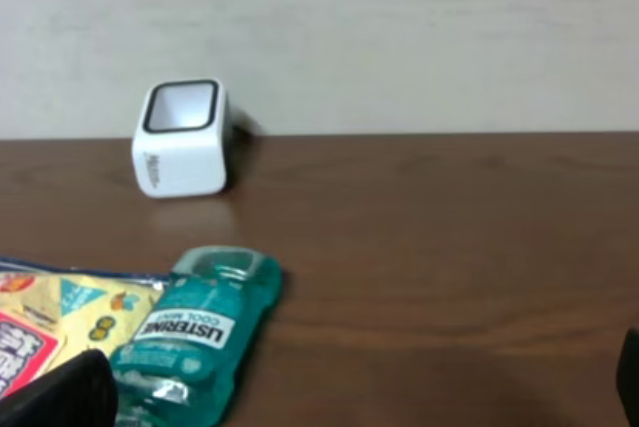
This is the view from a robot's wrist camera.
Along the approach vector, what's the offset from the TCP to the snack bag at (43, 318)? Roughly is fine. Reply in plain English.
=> 0.17 meters in the pointing direction.
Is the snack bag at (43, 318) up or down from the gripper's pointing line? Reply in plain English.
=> You'd move down.
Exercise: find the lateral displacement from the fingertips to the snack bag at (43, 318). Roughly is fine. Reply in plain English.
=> About 0.19 meters left, I think.
